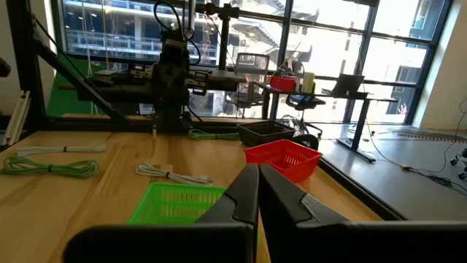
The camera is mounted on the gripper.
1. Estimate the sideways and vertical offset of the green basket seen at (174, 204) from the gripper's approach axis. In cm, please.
10.8 centimetres to the left, 17.4 centimetres down
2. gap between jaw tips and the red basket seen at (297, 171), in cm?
38.7 centimetres
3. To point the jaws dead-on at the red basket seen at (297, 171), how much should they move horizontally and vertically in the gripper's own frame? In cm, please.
10.9 centimetres to the right, 18.5 centimetres down
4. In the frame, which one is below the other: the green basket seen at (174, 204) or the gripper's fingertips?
the green basket seen at (174, 204)
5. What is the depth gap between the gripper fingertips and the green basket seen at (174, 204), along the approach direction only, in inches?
8.0 inches
